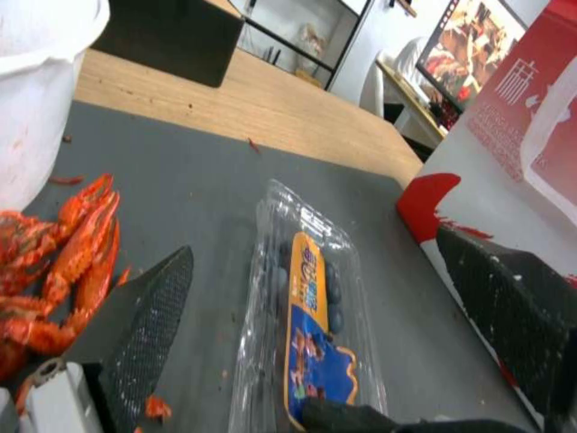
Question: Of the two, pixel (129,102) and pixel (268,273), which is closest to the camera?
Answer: Pixel (268,273)

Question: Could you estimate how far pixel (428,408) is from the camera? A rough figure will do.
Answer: Approximately 27cm

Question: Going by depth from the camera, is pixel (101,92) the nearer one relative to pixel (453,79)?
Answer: Yep

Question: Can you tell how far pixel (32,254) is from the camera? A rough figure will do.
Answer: Approximately 15cm

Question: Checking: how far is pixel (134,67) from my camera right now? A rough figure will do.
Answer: Approximately 34cm

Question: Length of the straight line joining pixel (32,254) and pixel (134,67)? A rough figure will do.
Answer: Approximately 24cm

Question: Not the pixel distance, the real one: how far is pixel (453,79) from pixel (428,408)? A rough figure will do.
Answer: Approximately 142cm

